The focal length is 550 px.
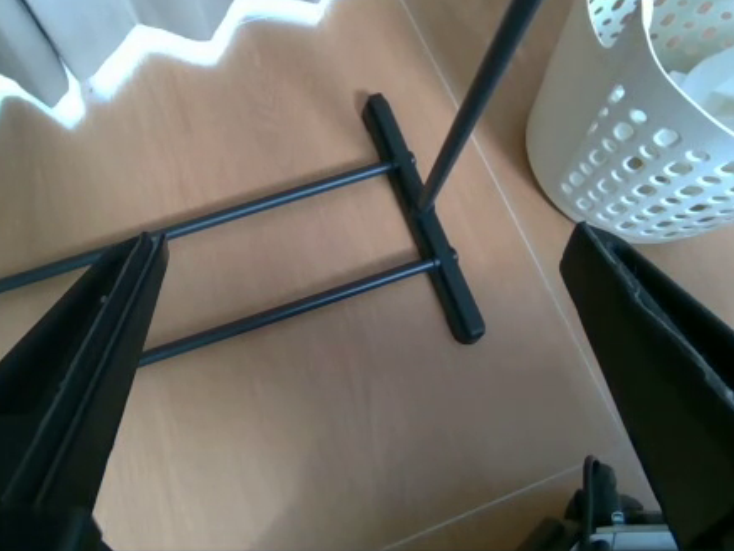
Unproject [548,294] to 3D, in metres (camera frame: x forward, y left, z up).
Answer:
(0.793, -0.252, -0.026)

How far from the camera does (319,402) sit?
2.354ft

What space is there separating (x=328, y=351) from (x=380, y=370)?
0.073 metres

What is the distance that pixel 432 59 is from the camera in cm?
90.0

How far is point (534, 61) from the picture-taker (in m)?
0.916

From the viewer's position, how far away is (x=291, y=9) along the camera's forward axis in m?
0.903

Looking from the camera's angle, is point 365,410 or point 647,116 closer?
point 647,116

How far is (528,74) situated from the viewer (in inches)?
35.65

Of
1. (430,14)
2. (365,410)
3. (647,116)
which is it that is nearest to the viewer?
(647,116)

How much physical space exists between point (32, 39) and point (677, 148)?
2.534 feet

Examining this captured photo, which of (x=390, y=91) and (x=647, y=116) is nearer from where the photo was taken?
(x=647, y=116)

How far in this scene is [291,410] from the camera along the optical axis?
0.710 m

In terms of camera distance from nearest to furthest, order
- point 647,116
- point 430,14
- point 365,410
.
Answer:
1. point 647,116
2. point 365,410
3. point 430,14

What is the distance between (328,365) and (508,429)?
0.247 m

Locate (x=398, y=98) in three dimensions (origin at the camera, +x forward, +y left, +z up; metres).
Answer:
(0.871, -0.048, 0.280)

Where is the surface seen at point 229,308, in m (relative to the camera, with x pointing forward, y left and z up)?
(0.744, 0.190, -0.044)

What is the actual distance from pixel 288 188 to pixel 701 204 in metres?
0.521

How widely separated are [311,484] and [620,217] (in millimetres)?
523

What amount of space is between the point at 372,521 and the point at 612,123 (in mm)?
537

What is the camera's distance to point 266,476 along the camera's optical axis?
0.683 meters

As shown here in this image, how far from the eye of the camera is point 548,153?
76.6 cm

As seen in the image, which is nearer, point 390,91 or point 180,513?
point 180,513

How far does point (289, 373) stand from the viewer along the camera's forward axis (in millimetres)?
724
